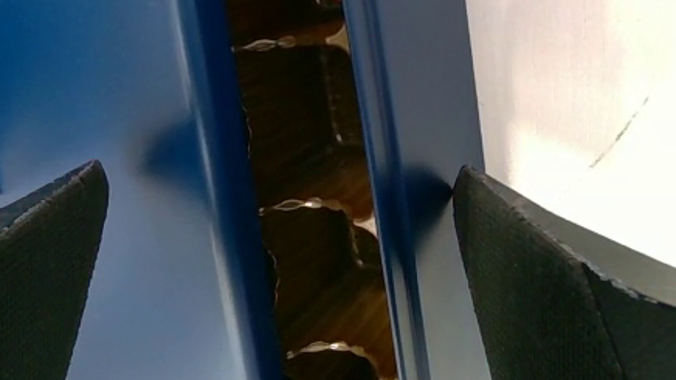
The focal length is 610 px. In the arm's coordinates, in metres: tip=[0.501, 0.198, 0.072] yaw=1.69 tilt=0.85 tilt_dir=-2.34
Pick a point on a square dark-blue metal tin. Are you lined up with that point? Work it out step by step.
Square dark-blue metal tin: at (61, 27)
Where the gripper would land if lowered vertically: (277, 181)
Offset right in the image: about -0.057 m
Offset up in the image: about 0.036 m
Image right, in the arm's axes = (cos(yaw), sin(yaw)) = (cos(1.69), sin(1.69)) = (-0.119, 0.993)
Image up, in the arm's axes = (-sin(yaw), cos(yaw)) = (-0.993, -0.119)
Move = offset right * image right + offset up * image up = -0.057 * (-0.119, 0.993) + 0.036 * (-0.993, -0.119) = (-0.029, -0.061) m
New position = tip + move = (0.501, 0.198) + (-0.029, -0.061) = (0.472, 0.137) m
Length of the move = sqrt((-0.029)^2 + (-0.061)^2) = 0.068 m
Lined up (within 0.02 m)? 0.068 >= 0.02, so no
